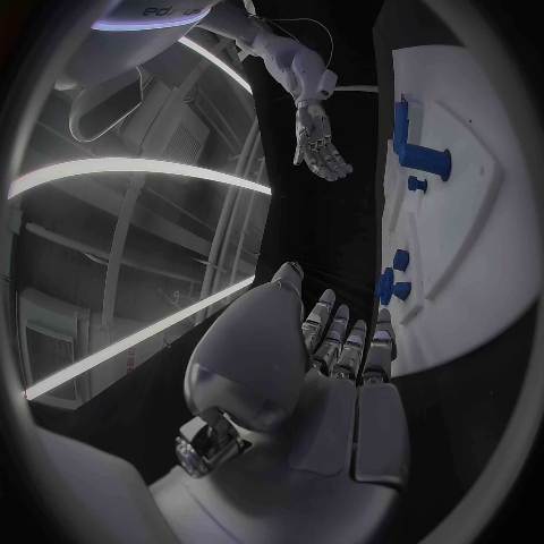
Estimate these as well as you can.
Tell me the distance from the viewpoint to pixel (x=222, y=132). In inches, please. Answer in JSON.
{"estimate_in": 87.6}
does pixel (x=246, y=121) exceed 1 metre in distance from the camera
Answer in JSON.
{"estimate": true}
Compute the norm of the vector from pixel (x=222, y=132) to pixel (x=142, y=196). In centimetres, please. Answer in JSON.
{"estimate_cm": 162.7}
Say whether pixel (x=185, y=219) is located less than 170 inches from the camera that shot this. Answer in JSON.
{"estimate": true}
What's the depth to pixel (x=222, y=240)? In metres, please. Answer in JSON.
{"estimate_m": 2.307}
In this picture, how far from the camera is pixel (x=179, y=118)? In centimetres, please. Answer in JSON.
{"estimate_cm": 152.9}
